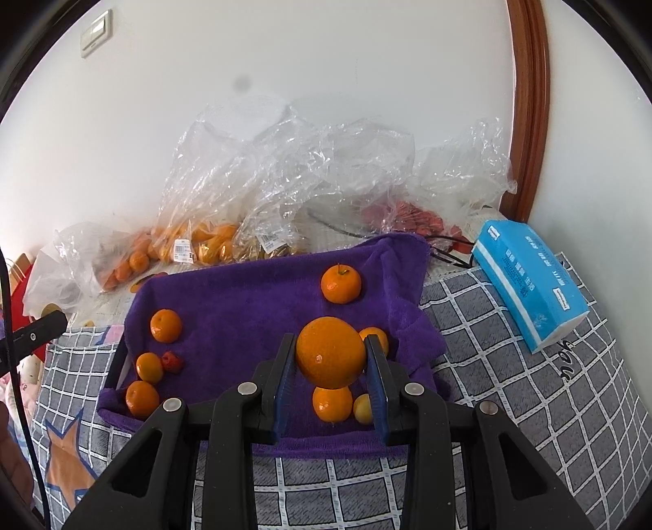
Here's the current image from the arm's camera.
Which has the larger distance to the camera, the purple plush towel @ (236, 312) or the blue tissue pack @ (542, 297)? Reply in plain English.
Of the purple plush towel @ (236, 312) and the blue tissue pack @ (542, 297), the one farther from the camera is the purple plush towel.

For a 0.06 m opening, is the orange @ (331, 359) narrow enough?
yep

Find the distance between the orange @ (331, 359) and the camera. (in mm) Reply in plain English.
The depth of the orange @ (331, 359) is 99 mm.

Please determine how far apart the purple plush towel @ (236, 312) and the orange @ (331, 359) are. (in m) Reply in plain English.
From the purple plush towel @ (236, 312) to the orange @ (331, 359) it is 0.21 m.

